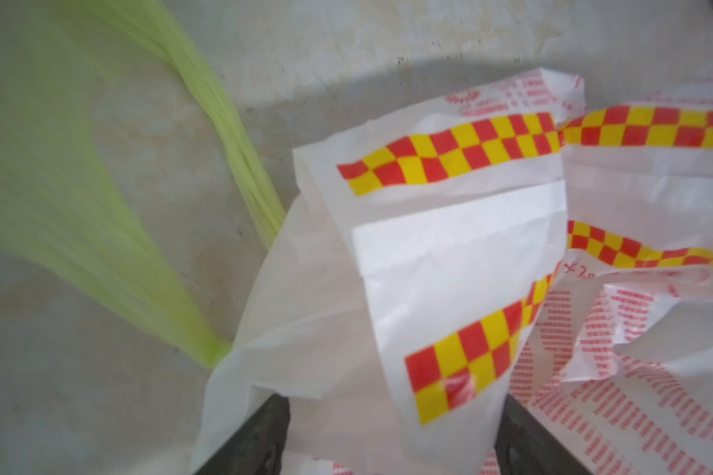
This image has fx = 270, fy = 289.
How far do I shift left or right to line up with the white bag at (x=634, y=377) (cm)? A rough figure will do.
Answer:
right 12 cm
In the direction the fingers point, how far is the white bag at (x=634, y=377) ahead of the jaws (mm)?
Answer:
25 mm
